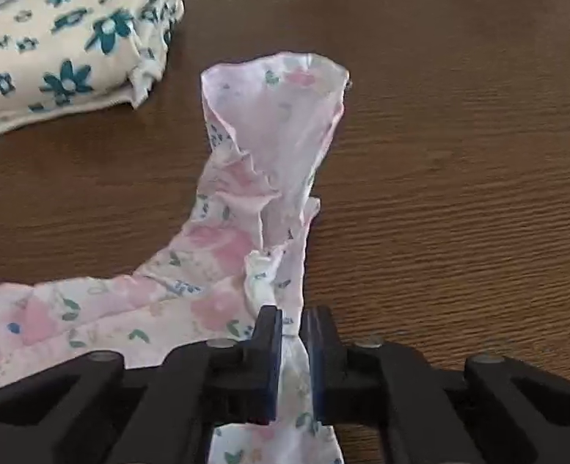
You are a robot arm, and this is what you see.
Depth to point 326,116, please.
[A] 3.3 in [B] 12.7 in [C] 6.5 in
C
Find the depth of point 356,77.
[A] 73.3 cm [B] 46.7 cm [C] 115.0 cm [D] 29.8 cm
D
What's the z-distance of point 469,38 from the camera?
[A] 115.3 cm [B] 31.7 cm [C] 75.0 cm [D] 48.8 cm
B
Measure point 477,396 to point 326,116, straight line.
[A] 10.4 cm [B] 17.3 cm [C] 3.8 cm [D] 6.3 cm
A
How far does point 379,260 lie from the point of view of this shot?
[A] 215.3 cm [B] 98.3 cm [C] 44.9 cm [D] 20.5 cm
D
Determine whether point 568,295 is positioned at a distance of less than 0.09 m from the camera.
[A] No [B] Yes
A
